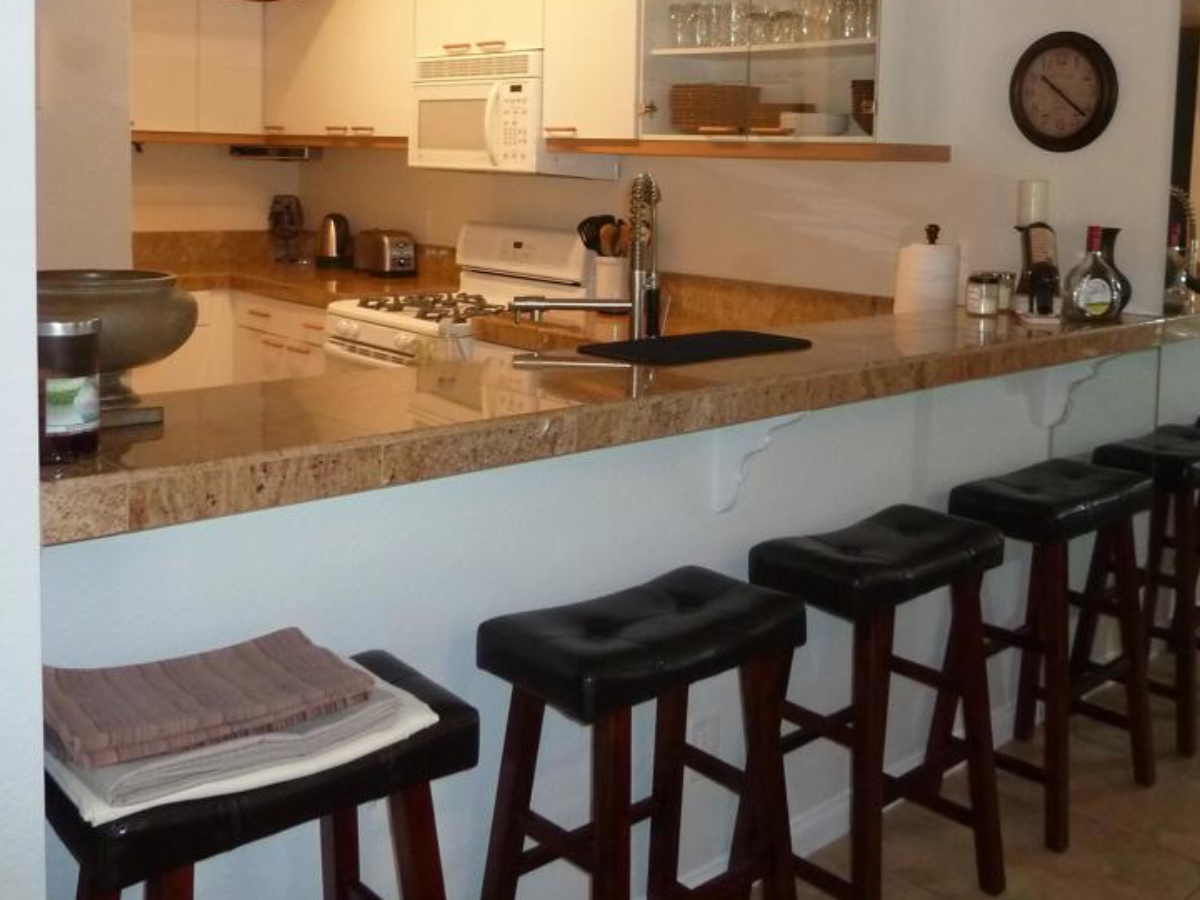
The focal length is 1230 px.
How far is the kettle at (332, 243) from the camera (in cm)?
543.4
